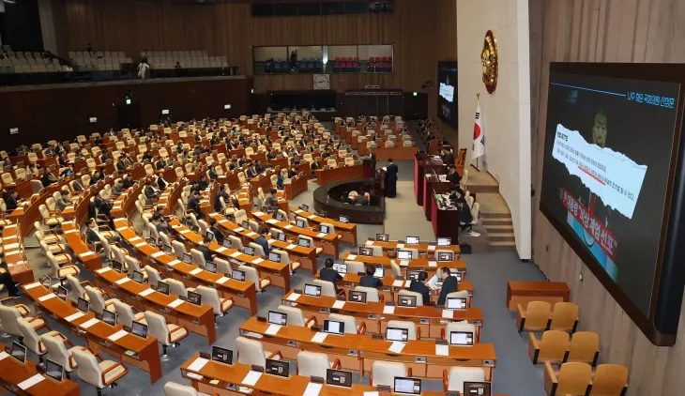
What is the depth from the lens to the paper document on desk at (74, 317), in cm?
944.5
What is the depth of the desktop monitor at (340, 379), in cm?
730.1
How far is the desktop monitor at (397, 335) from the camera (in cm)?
859.4
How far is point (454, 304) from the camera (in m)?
9.812
